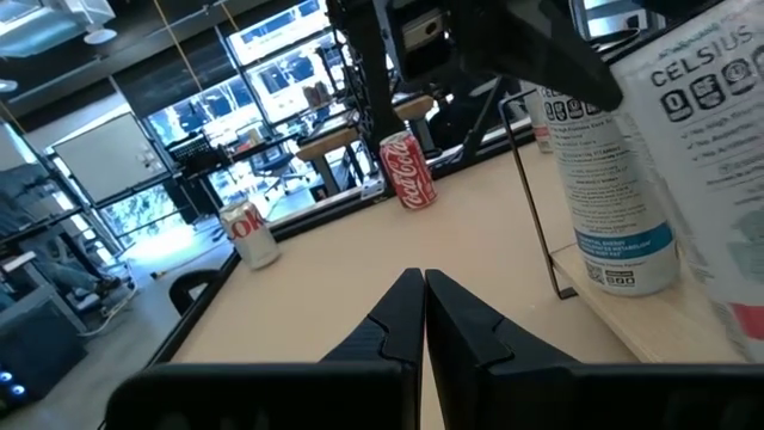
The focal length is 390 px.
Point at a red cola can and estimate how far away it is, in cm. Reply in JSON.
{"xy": [406, 171], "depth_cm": 66.6}
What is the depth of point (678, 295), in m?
0.248
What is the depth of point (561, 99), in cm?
21.4
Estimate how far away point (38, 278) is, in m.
3.700
